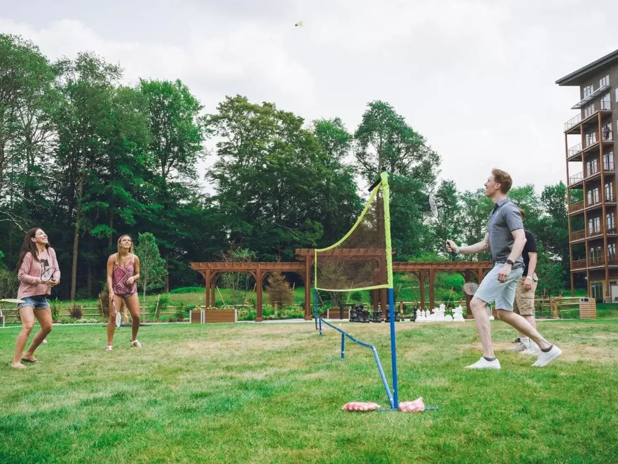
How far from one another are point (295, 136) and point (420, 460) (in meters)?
48.7

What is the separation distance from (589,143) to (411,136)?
1608cm

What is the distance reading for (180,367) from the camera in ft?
25.3

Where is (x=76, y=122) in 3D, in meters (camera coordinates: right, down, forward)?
(-18.97, -8.86, 45.57)

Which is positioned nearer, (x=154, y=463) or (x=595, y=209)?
(x=154, y=463)

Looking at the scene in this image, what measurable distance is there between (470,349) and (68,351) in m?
7.33

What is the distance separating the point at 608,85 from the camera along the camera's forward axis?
45815 millimetres

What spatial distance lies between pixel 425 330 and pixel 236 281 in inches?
907

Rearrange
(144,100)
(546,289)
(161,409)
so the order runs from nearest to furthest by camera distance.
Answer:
(161,409)
(546,289)
(144,100)

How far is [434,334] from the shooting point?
1262cm

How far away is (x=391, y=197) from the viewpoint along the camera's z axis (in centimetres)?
4768

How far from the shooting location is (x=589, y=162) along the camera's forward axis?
1937 inches

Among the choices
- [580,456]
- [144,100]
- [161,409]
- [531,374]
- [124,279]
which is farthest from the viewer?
[144,100]

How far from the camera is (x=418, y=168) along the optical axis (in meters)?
55.6

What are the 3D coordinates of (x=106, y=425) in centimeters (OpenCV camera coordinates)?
(-159, 152, 434)

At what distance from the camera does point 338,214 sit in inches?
2058

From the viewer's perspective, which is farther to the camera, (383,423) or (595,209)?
(595,209)

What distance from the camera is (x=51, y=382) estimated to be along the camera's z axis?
6587 mm

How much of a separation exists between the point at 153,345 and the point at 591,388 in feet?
28.1

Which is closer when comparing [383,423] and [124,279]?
[383,423]

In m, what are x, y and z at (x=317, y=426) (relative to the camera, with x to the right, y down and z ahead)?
(0.07, 1.44, 4.09)

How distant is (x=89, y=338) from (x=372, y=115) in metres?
45.2

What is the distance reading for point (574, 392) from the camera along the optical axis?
5119 mm
